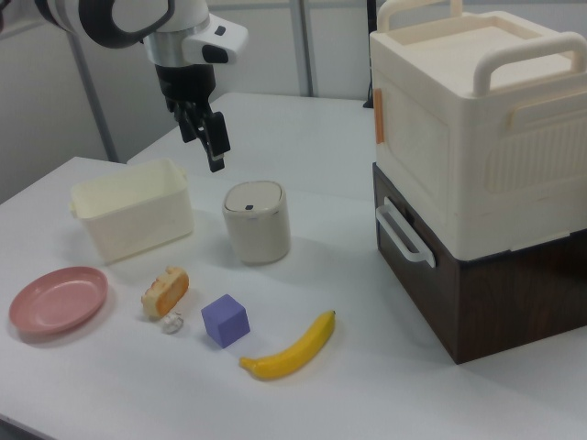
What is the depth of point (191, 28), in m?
0.67
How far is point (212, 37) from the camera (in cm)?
68.5
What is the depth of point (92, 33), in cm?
59.0
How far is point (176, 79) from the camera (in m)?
0.72
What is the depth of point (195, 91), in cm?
73.6
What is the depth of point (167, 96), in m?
0.75
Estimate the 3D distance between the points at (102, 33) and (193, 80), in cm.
15.4
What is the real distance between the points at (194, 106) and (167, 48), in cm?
9.3
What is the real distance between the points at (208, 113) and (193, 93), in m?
0.03
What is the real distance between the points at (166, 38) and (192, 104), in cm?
10.5
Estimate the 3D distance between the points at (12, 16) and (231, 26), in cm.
25.3
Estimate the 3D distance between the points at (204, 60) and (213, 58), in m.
0.01
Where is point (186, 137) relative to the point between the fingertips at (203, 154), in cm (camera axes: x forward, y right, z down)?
1.9, -2.9, -2.8
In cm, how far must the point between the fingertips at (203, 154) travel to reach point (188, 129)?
4.9
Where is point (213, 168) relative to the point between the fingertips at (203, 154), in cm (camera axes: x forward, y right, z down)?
-3.8, 2.1, 2.5
